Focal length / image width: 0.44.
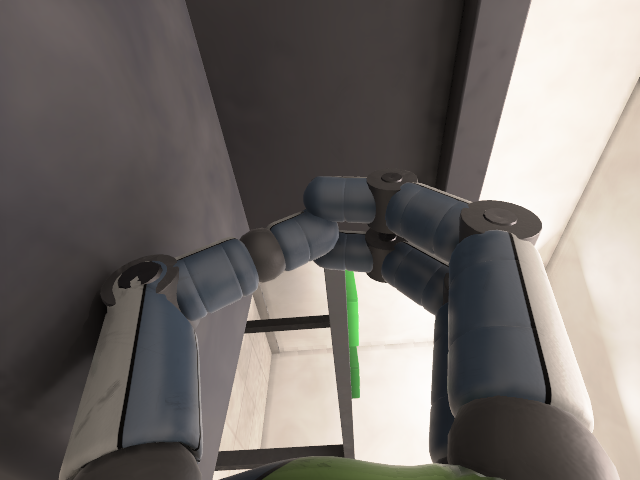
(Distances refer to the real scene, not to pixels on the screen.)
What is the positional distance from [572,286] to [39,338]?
3.066 meters

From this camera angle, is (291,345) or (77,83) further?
(291,345)

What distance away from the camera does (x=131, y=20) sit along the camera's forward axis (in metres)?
0.104

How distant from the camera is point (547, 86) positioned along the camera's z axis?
174.1cm

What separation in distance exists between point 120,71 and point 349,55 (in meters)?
0.177

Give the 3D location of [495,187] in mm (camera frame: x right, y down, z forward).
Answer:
(1251, -374, 2129)

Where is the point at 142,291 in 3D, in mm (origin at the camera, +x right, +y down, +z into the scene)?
(-45, 13, 75)

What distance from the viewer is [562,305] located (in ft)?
8.047

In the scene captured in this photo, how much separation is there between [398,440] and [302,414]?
860 millimetres

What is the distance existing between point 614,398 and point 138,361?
3055 millimetres

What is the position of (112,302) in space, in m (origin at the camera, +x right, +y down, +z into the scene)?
(-0.052, 0.016, 0.075)

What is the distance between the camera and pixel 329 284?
2.418 ft

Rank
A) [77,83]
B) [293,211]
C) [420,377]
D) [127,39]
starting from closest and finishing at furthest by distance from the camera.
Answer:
[77,83]
[127,39]
[293,211]
[420,377]

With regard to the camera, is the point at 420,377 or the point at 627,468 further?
the point at 420,377

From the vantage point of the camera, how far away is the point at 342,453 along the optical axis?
158.2 centimetres

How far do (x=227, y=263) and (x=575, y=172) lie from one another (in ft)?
8.926

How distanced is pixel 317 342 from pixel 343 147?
3165mm

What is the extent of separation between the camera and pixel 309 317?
7.598 feet

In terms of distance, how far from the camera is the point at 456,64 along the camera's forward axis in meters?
0.229

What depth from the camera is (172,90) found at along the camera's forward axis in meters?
0.129

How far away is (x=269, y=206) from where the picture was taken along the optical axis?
302mm

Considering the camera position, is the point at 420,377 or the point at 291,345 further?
the point at 291,345

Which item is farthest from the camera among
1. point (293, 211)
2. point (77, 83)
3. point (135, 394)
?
point (293, 211)
